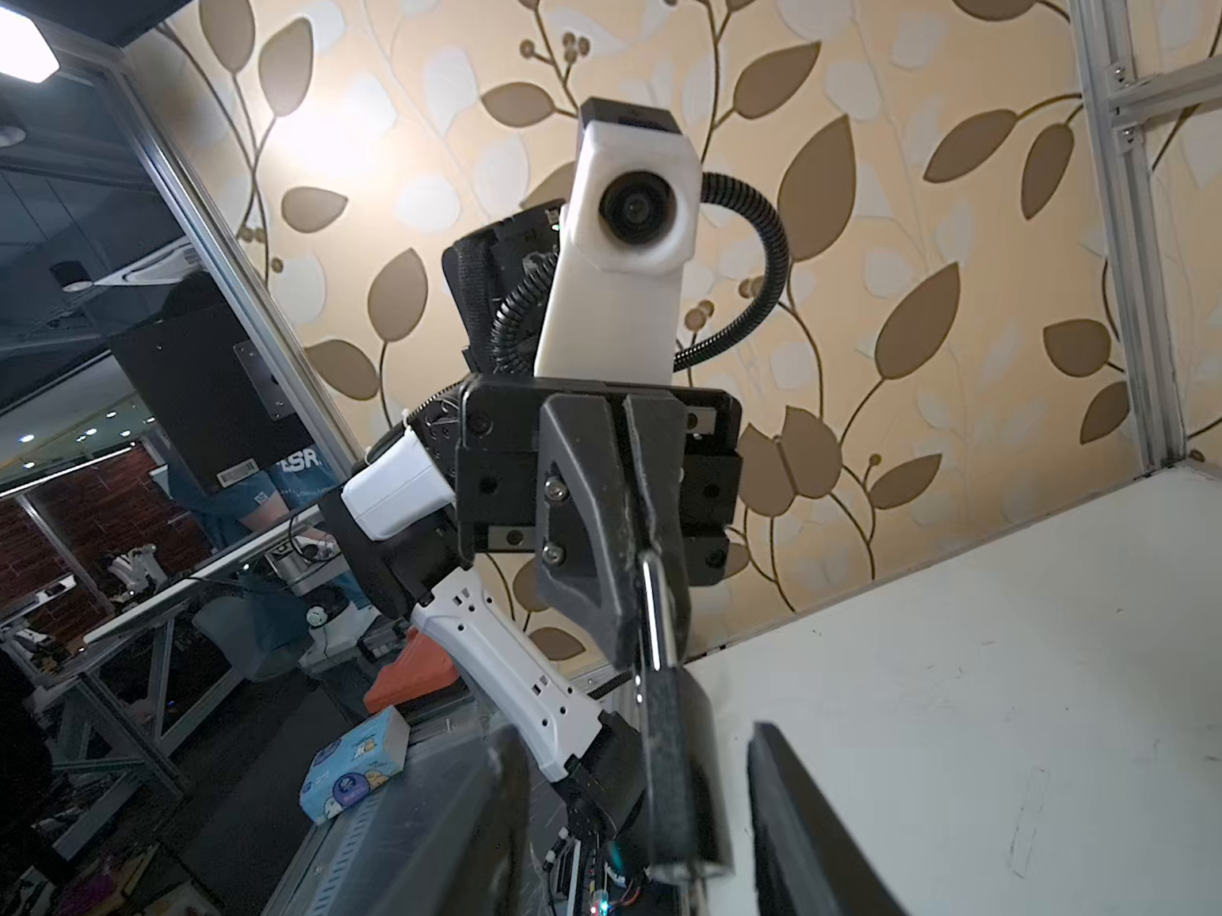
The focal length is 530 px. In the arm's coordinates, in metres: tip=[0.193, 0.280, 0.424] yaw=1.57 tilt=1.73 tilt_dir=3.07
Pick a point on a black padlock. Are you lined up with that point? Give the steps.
Black padlock: pixel (673, 769)
Where the gripper would land, going straight down: (633, 754)
Offset right in the image: about 0.006 m
Offset up in the image: about -0.005 m
Image right, in the arm's axes = (cos(yaw), sin(yaw)) = (cos(1.57), sin(1.57)) = (0.001, 1.000)
Image up, in the arm's axes = (-sin(yaw), cos(yaw)) = (-1.000, 0.001)
Move = offset right * image right + offset up * image up = 0.006 * (0.001, 1.000) + (-0.005) * (-1.000, 0.001) = (0.005, 0.006) m
New position = tip + move = (0.193, 0.280) + (0.005, 0.006) = (0.198, 0.286) m
Length of the move = sqrt(0.005^2 + 0.006^2) = 0.008 m
Lined up (within 0.02 m)? 0.008 < 0.02, so yes
